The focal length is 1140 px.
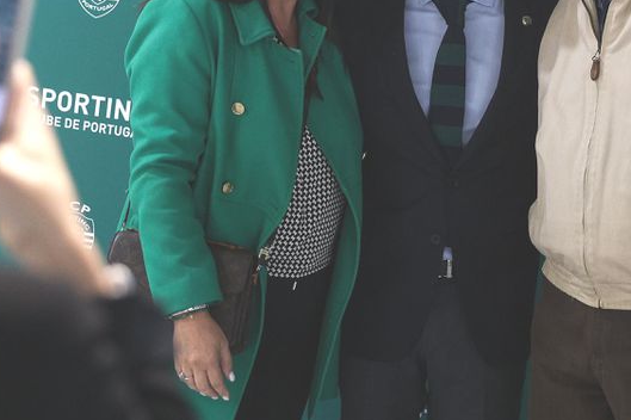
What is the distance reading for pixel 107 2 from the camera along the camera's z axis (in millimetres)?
3300

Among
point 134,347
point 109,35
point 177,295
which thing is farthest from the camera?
point 109,35

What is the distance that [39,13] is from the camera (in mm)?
3347

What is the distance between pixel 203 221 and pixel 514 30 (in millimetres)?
840

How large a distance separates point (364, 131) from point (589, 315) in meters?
0.63

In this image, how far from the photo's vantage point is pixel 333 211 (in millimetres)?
2612

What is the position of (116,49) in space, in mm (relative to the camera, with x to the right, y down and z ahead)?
(-592, -476, 3342)

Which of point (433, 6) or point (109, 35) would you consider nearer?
point (433, 6)

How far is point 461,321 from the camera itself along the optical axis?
2.64m

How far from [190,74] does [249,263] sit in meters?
0.43

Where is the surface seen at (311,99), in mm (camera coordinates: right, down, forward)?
(-8, -249, 2574)

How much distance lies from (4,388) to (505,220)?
199 centimetres

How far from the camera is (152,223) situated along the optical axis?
8.05ft

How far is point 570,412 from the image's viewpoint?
2648 mm

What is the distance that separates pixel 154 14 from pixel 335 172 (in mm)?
541

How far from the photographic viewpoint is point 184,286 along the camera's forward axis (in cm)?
243

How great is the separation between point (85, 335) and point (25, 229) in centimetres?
15

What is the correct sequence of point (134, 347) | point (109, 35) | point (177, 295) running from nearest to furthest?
1. point (134, 347)
2. point (177, 295)
3. point (109, 35)

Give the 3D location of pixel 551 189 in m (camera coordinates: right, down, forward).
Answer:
(0.51, -0.05, 2.54)

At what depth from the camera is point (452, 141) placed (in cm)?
260

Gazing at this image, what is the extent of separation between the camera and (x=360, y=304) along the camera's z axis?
8.78 ft

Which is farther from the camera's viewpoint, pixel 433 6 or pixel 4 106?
pixel 433 6

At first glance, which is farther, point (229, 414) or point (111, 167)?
point (111, 167)
